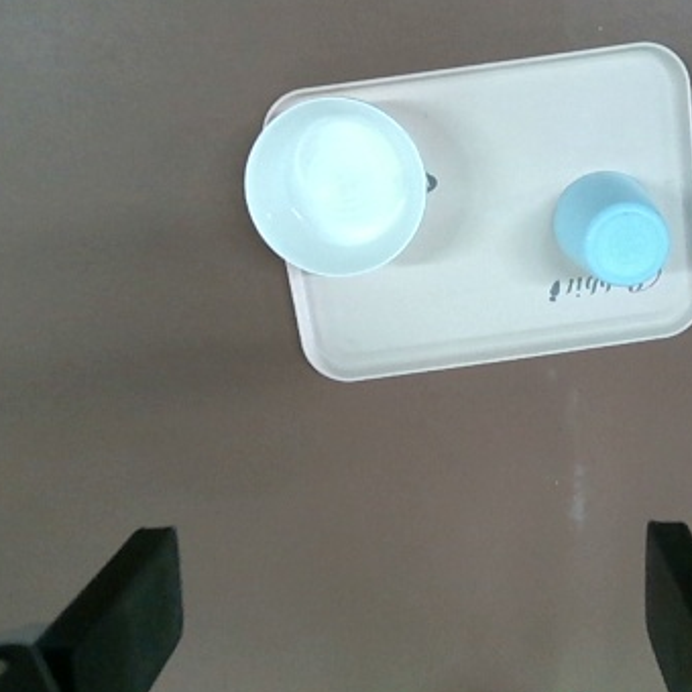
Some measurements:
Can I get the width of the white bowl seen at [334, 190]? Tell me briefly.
To grasp the white bowl seen at [334, 190], the gripper must open about 0.118 metres.
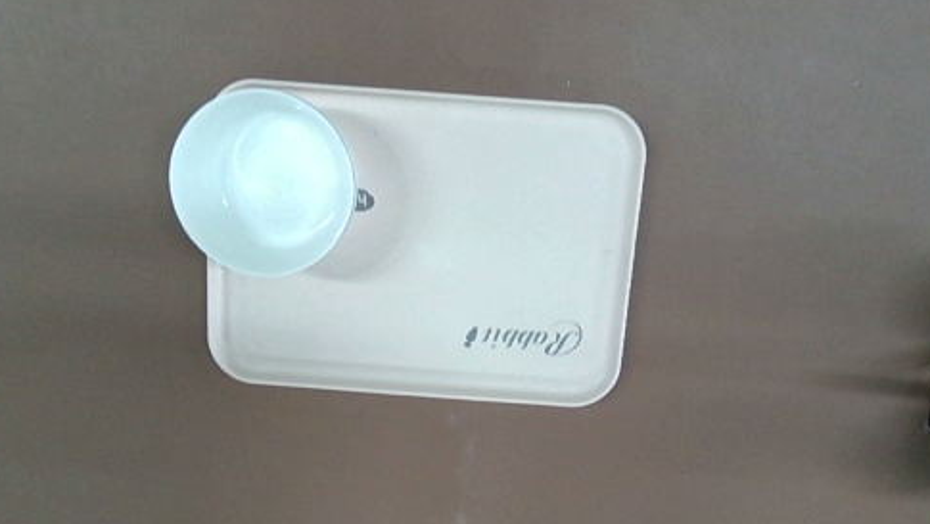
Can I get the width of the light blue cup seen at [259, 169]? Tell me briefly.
To grasp the light blue cup seen at [259, 169], the gripper must open about 0.117 metres.
